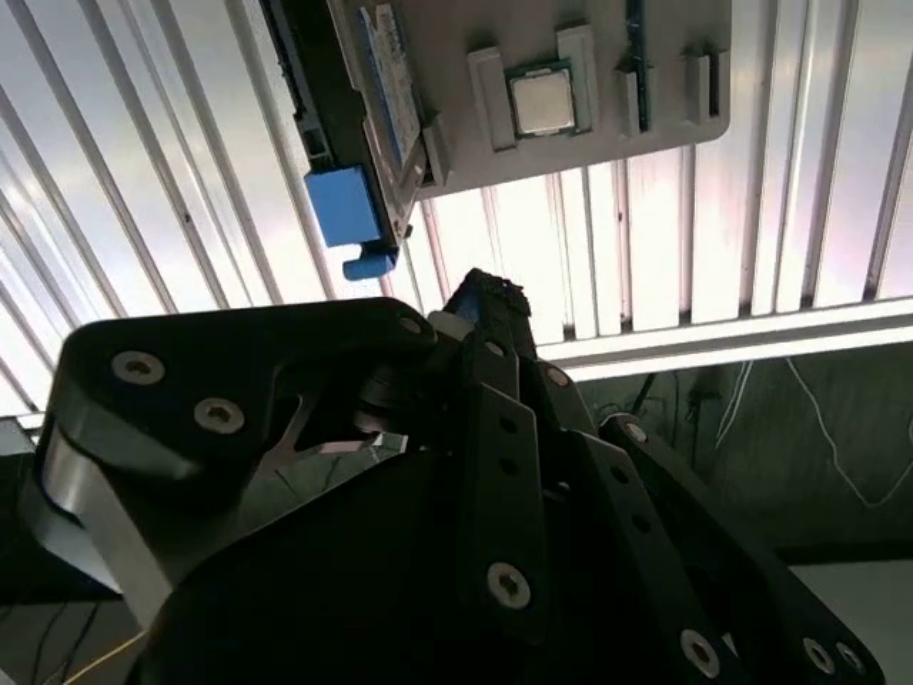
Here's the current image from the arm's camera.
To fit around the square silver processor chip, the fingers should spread three centimetres.
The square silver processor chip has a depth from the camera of thirty-one centimetres.
